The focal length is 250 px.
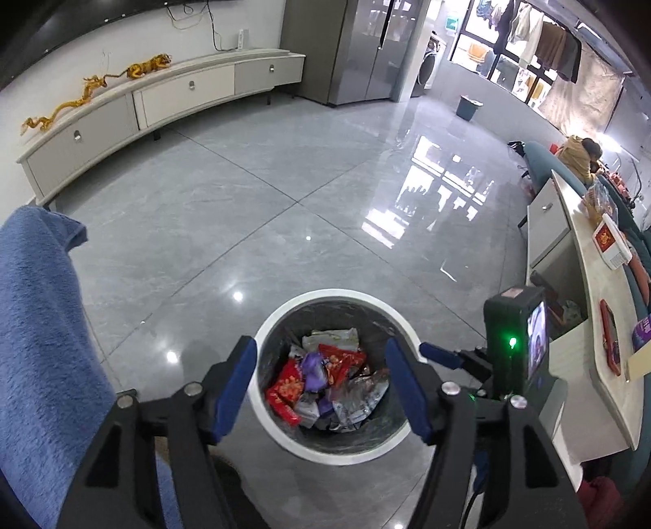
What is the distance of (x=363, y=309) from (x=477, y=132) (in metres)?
2.994

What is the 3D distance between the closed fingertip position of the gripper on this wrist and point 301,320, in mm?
245

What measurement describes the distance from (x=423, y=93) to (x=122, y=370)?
3.758 m

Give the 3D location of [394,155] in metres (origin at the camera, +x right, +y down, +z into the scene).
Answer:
(0.379, -0.629, 1.185)

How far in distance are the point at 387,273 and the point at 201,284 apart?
0.528 metres

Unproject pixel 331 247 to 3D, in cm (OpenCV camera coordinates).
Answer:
(2.4, -8.0, 75.1)

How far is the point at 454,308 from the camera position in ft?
2.297

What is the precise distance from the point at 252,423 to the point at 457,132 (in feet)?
8.436

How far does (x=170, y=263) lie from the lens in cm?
62.9

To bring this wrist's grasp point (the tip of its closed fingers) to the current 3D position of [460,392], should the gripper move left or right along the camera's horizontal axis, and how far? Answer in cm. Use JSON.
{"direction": "right", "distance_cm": 4.7}

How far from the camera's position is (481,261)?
84.9cm

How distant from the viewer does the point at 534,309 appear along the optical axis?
0.390 feet

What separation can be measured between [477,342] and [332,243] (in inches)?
21.78

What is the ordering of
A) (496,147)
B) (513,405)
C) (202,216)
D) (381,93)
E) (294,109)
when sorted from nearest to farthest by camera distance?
(513,405) < (202,216) < (294,109) < (381,93) < (496,147)

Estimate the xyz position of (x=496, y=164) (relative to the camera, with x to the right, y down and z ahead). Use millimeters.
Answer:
(1491, -948, 1620)

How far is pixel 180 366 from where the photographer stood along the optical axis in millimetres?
484

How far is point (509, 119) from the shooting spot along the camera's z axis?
83.56 inches

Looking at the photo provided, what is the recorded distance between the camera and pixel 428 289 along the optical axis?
0.722 m

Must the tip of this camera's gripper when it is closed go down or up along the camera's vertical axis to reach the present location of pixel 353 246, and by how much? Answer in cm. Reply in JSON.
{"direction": "up", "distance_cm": 12.1}

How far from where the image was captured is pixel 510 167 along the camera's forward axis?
1.732 metres

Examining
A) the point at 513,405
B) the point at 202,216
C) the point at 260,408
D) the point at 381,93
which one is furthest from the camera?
the point at 381,93

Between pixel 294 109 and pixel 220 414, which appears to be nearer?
pixel 220 414

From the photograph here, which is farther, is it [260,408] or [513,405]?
[260,408]

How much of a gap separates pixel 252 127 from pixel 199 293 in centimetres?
100.5

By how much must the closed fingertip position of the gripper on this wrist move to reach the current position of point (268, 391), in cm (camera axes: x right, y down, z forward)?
(-7.3, 12.1, 17.2)

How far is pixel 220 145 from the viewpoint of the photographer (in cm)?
100.6

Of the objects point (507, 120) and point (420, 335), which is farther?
point (507, 120)
